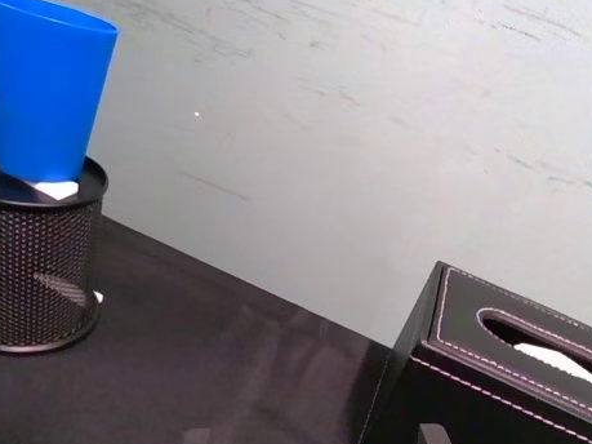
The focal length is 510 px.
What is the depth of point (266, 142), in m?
0.69
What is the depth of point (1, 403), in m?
0.26
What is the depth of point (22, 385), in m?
0.27
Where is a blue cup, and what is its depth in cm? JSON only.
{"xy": [47, 50], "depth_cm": 22.5}
